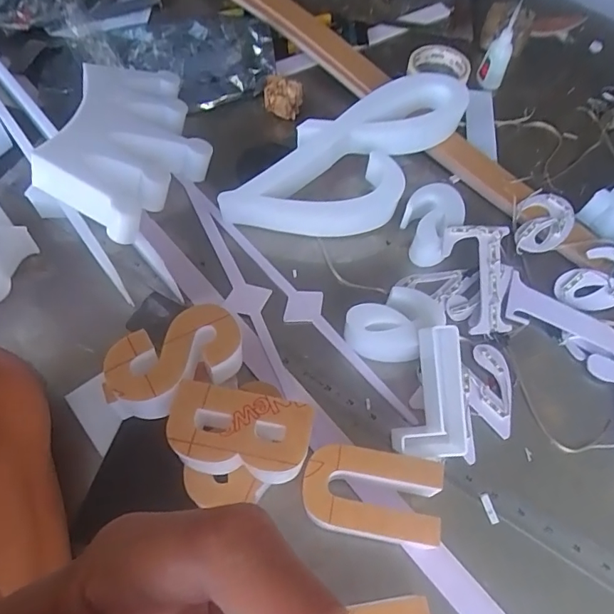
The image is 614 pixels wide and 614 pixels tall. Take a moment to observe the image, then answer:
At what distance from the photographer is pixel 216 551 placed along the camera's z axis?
9.3 centimetres

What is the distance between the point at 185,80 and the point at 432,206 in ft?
1.32

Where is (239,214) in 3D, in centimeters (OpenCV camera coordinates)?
(-7.8, -10.7, 57.0)

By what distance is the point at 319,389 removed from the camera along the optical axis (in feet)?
1.59

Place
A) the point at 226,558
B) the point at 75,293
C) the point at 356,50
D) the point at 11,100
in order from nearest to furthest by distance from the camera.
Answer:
the point at 226,558 < the point at 75,293 < the point at 11,100 < the point at 356,50

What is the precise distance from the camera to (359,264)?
0.59m

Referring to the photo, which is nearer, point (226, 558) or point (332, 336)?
point (226, 558)

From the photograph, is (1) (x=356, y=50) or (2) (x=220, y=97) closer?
(2) (x=220, y=97)

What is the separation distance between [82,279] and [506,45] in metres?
0.64

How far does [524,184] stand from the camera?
60.7 cm

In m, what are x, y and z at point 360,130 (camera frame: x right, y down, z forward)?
(0.064, -0.214, 0.595)

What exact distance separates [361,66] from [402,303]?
47.6cm

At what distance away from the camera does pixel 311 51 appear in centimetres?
74.2

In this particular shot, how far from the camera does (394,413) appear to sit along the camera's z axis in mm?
472

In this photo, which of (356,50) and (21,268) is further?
(356,50)

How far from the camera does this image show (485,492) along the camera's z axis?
438 millimetres

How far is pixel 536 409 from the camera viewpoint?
484mm

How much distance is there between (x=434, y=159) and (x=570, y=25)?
430 millimetres

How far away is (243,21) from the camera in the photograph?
732mm

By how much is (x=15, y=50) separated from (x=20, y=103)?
12.7 centimetres

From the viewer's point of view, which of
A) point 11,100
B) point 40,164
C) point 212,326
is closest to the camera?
point 212,326

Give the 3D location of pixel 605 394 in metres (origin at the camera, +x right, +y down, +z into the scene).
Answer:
(0.301, 0.088, 0.493)

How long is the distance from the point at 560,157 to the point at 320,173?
0.33 m
